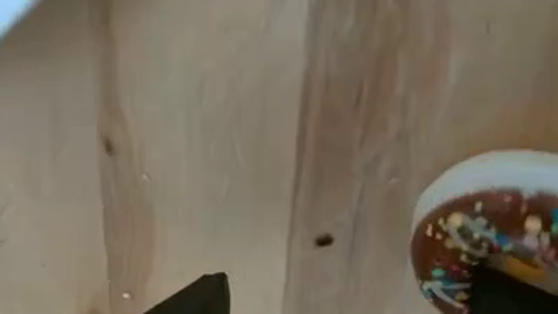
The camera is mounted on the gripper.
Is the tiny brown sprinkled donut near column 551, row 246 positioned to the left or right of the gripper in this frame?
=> It's right for the tiny brown sprinkled donut near column 551, row 246.
